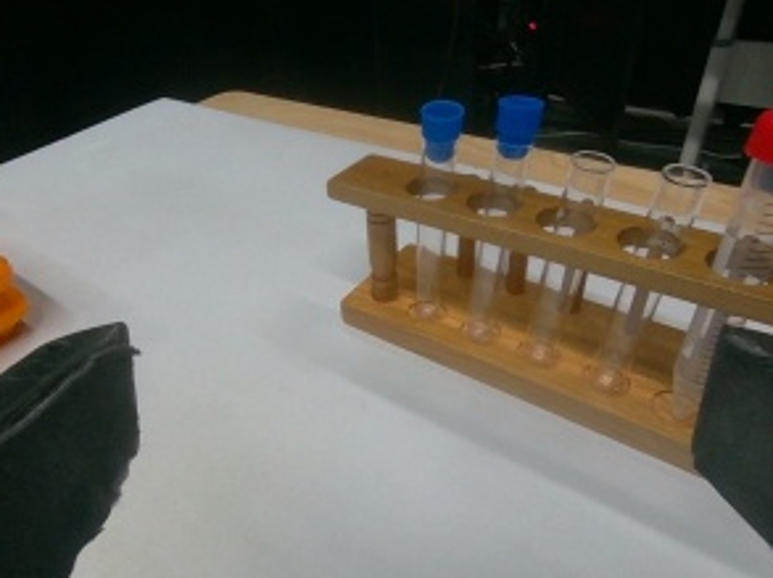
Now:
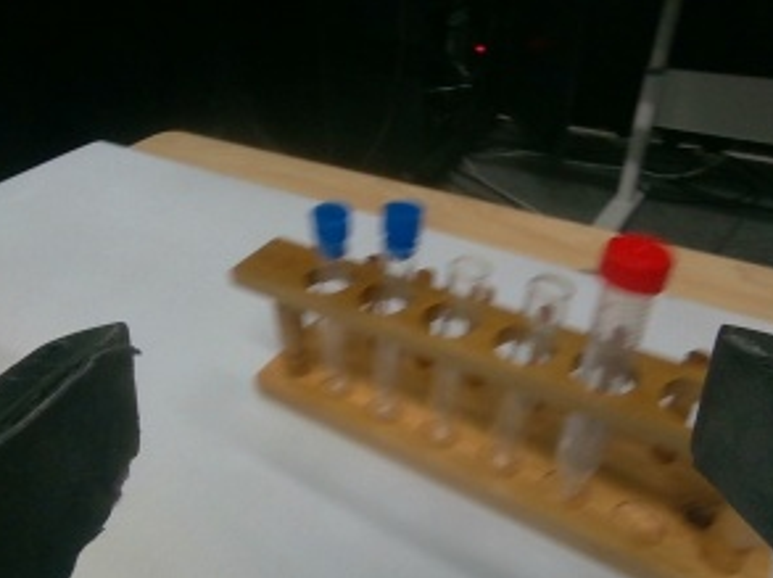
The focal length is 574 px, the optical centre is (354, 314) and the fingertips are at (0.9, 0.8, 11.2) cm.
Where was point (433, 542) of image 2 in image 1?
[536, 459]
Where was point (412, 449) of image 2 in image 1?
[511, 369]
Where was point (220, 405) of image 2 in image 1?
[301, 331]
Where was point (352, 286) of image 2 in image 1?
[456, 194]
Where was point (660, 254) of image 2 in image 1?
out of view
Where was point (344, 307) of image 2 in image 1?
[452, 210]
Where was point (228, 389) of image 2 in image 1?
[310, 316]
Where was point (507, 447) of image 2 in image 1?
[614, 367]
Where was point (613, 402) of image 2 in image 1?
[758, 292]
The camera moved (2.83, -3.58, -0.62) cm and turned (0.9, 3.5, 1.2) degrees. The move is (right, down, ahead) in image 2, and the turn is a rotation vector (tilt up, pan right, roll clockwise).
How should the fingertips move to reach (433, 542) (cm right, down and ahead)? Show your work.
Same point in image 1: (536, 459)
Lens distortion: small
With the camera's turn undone = (536, 459) rotated by (-0.9, -3.5, -1.2) degrees = (502, 463)
Parallax in y = 463 - 542 = -79 px
Pixels from centre = 463 - 314 = 149 px
Depth = (focal length * move down - pixels from centre * move ahead) / parallax = (574 * (-3.58) - 149 * (-0.62)) / (-79) = (-2054.92 - (-92.38)) / (-79) = -1962.54 / (-79) = 24.8 cm
Right of the camera = (x - centre x) * depth / focal length = (433 - 354) * 24.8 / 574 = 3.4 cm
Down from the camera = (y - centre y) * depth / focal length = (542 - 314) * 24.8 / 574 = 9.9 cm
Offset = (right, down, depth) - fingertips = (3.4, 9.9, 24.8) - (0.9, 0.8, 11.2) = (2.5, 9.1, 13.6) cm
Would the fingertips close on that exact spot? no
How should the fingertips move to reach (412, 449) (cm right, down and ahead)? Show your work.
Same point in image 1: (511, 369)
Lens distortion: small
With the camera's turn undone = (511, 369) rotated by (-0.9, -3.5, -1.2) degrees = (475, 374)
Parallax in y = 374 - 449 = -75 px
Pixels from centre = 374 - 314 = 60 px
Depth = (focal length * move down - pixels from centre * move ahead) / parallax = (574 * (-3.58) - 60 * (-0.62)) / (-75) = (-2054.92 - (-37.2)) / (-75) = -2017.72 / (-75) = 26.9 cm
Right of the camera = (x - centre x) * depth / focal length = (412 - 354) * 26.9 / 574 = 2.7 cm
Down from the camera = (y - centre y) * depth / focal length = (449 - 314) * 26.9 / 574 = 6.3 cm
Offset = (right, down, depth) - fingertips = (2.7, 6.3, 26.9) - (0.9, 0.8, 11.2) = (1.8, 5.5, 15.7) cm
Would the fingertips close on that exact spot? no
